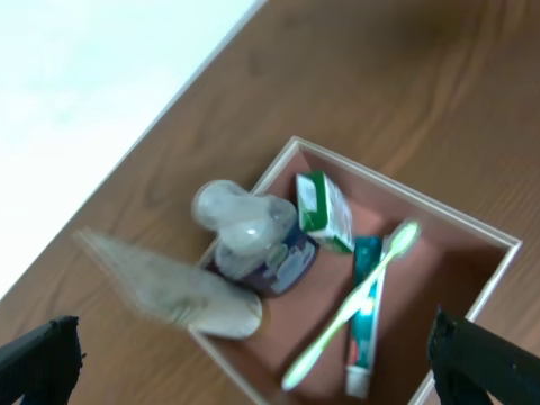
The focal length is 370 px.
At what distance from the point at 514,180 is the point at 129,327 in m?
0.43

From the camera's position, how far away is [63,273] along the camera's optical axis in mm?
490

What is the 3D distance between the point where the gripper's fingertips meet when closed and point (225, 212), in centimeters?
16.0

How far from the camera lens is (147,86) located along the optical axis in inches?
19.85

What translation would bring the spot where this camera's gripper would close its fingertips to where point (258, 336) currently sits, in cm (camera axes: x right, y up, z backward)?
(-0.5, -10.1, -27.1)

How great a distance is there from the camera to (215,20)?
53.1 cm

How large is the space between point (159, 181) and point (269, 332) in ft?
0.85

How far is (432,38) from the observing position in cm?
44.4

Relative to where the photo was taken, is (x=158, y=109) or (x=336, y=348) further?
(x=158, y=109)

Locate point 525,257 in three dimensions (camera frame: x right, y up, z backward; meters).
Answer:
(0.216, -0.046, -0.321)

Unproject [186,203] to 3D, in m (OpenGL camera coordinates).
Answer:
(-0.109, -0.001, -0.468)

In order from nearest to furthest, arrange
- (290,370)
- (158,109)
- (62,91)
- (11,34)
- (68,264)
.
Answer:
(290,370), (11,34), (62,91), (68,264), (158,109)

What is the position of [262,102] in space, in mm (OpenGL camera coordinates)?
(-11, 134, -494)

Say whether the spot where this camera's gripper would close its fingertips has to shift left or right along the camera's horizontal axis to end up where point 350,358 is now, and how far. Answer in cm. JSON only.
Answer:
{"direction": "right", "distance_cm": 7.5}

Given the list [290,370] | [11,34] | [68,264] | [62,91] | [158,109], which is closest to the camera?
[290,370]

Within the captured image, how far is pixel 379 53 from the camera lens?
462 millimetres

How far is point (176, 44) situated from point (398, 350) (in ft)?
1.52

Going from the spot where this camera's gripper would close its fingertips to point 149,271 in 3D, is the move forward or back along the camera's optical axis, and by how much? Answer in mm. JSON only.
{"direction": "forward", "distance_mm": 128}

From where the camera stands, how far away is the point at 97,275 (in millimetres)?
469

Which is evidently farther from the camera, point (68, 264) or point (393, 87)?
point (68, 264)

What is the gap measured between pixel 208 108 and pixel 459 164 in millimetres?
331

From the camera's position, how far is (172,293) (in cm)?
22.2

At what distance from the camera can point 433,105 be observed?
40.8 centimetres

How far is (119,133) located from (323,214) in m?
0.35

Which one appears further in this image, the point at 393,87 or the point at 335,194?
the point at 393,87

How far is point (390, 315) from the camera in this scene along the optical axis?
0.34 m

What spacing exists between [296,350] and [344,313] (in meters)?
0.06
